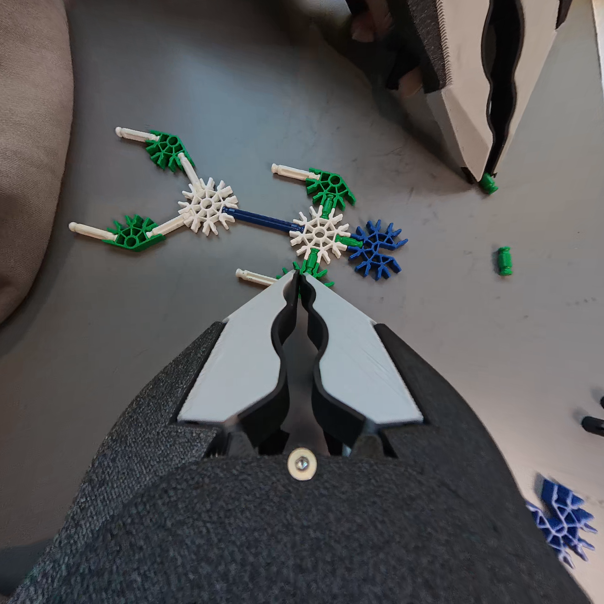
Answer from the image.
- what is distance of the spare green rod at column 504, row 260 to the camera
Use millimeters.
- 154mm
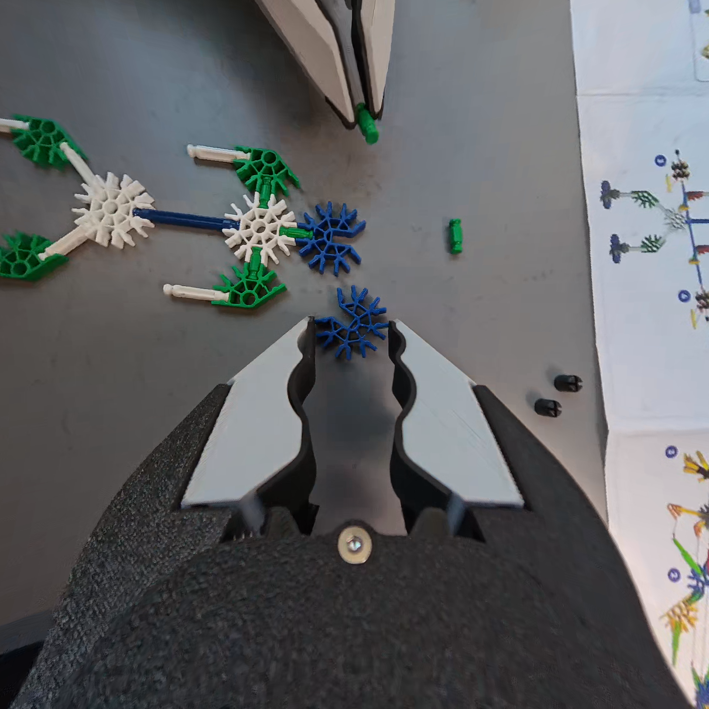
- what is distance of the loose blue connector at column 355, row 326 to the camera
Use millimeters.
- 156mm
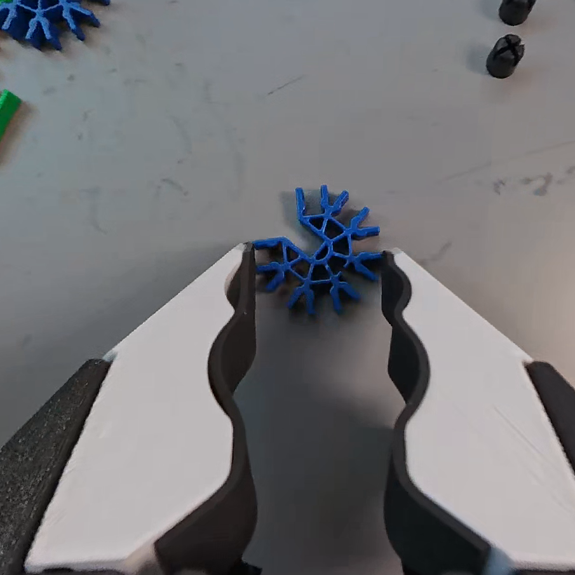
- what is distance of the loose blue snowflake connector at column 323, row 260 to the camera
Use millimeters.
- 150mm
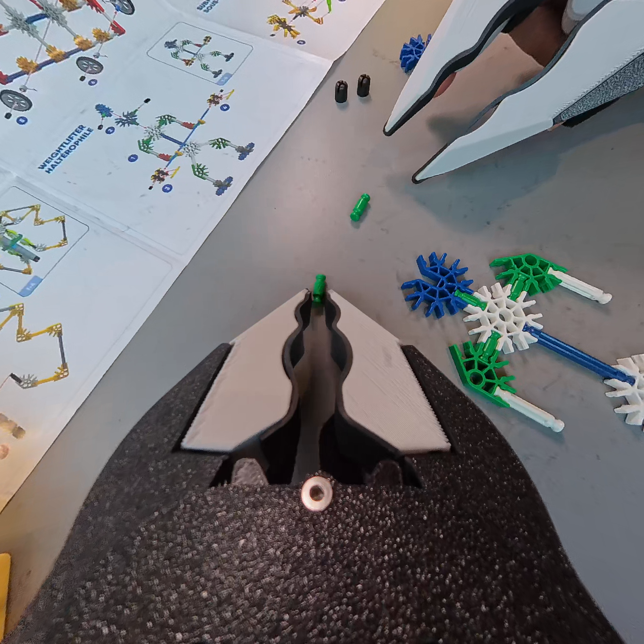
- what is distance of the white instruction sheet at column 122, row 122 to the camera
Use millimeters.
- 196mm
